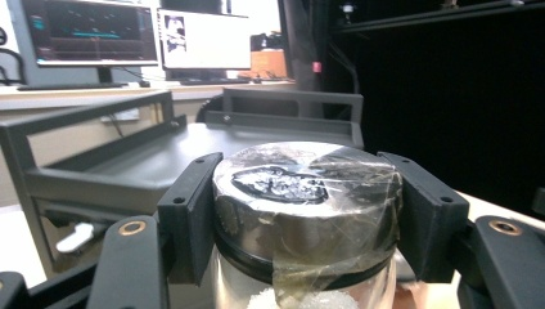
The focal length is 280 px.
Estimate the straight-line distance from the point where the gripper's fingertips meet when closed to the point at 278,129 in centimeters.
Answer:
29.4

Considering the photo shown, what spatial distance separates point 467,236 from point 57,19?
1.976 metres

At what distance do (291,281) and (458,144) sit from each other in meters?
1.460

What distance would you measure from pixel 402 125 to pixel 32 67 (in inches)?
99.59

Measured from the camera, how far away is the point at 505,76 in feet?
3.513

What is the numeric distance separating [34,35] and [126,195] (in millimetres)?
1811

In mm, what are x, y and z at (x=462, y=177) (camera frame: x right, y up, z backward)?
(872, -103, -1264)

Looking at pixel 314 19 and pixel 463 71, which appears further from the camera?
pixel 314 19

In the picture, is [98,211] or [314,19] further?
[314,19]

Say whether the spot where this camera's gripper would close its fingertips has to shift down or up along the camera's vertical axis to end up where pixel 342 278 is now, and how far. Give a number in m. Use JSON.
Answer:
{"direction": "down", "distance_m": 0.024}

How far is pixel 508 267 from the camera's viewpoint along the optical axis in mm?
53

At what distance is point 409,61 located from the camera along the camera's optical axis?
54.18 inches

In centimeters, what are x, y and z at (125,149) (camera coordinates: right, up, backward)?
(-15.0, 0.5, -28.5)

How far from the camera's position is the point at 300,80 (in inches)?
65.55

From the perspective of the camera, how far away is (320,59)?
5.165 feet

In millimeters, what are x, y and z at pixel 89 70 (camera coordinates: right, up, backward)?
(-1206, 558, -1834)

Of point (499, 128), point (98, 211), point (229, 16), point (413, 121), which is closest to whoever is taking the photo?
point (98, 211)

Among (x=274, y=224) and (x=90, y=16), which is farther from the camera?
(x=90, y=16)

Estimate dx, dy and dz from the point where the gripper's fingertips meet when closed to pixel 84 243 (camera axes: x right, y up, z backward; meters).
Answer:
(-0.135, -0.053, -0.072)

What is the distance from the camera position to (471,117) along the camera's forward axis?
119.9cm

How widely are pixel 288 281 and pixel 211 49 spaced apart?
1.971m

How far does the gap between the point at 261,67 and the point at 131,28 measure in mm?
1043

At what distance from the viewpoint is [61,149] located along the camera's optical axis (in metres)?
1.316

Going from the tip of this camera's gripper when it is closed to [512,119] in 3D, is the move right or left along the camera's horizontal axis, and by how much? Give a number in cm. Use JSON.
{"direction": "right", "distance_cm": 93.1}

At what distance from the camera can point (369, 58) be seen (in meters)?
1.555

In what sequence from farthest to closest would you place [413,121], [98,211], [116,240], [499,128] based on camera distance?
[413,121]
[499,128]
[98,211]
[116,240]

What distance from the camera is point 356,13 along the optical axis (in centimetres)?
150.2
